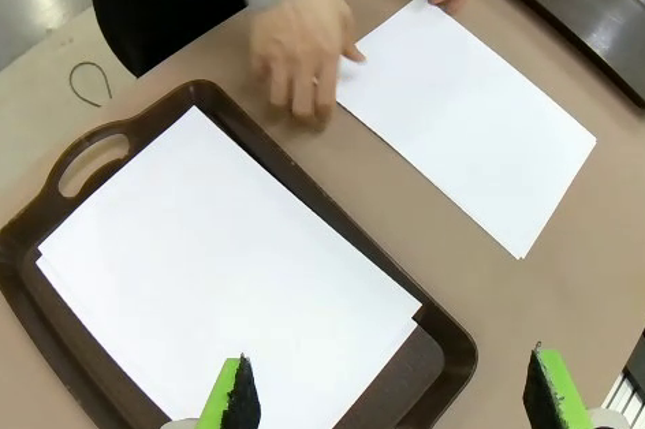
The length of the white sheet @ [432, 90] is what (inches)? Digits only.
11.7
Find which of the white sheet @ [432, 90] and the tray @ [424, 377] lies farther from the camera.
white sheet
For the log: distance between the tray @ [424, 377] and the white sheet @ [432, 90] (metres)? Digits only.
0.315
